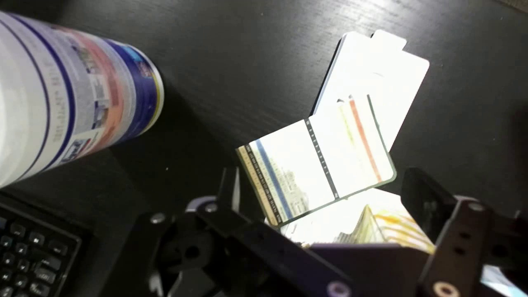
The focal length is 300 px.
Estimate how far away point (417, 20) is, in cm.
32.1
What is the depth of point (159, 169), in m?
0.37
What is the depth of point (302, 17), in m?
0.33
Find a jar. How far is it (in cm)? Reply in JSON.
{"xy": [82, 95], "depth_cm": 19.6}
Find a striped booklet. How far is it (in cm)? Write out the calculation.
Location: (317, 169)
Endpoints: (252, 185), (379, 133)
Size in the image = sqrt((379 - 252)**2 + (185 - 133)**2) = 137 px
Physical size ~ 15.1 cm
Distance = focal length * physical size / size in the image = 300 * 15.1 / 137 = 33.1 cm
